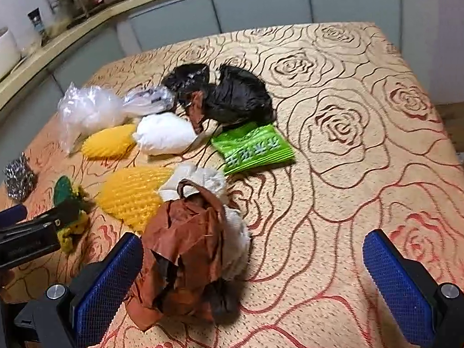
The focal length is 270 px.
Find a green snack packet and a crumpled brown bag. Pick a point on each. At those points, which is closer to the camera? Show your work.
Green snack packet: at (251, 148), depth ≈ 21.9 cm
Crumpled brown bag: at (185, 258), depth ≈ 11.2 cm
Depths: 11.2 < 21.9
Answer: crumpled brown bag
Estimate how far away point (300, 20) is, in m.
0.935
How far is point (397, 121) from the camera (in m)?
0.241
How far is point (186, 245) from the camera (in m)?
0.116
